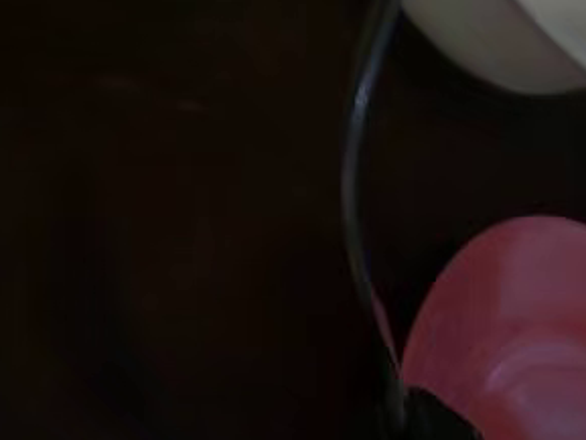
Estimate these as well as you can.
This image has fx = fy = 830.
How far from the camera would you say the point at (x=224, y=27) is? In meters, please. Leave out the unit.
0.224
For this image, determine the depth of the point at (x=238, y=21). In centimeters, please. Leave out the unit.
22.8
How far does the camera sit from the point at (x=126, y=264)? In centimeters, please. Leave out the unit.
17.5
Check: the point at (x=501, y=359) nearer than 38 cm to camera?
Yes
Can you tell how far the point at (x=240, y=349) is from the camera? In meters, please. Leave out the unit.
0.184
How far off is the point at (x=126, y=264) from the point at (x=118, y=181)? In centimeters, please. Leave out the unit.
2.0
